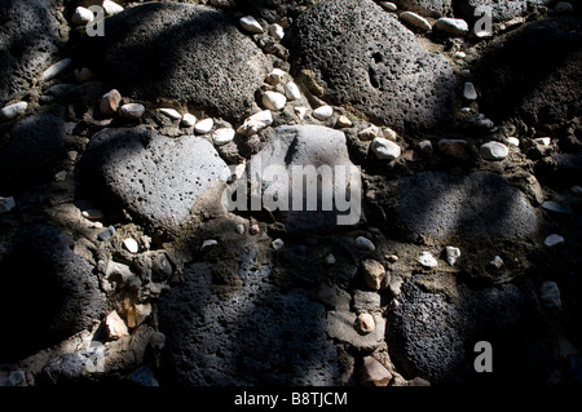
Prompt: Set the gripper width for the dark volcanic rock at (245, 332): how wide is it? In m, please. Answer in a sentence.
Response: Measured across, the dark volcanic rock at (245, 332) comes to 0.205 m.

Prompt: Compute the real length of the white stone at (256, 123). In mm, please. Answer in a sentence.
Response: End to end, the white stone at (256, 123) spans about 50 mm.

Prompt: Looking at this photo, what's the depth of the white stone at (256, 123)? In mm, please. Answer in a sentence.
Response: The depth of the white stone at (256, 123) is 944 mm.

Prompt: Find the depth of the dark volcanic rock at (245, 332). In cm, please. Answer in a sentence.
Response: In camera coordinates, the dark volcanic rock at (245, 332) has a depth of 80.3 cm.

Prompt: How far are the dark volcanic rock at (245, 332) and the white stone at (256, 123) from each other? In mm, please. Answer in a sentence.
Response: The estimated distance from the white stone at (256, 123) to the dark volcanic rock at (245, 332) is 291 mm.

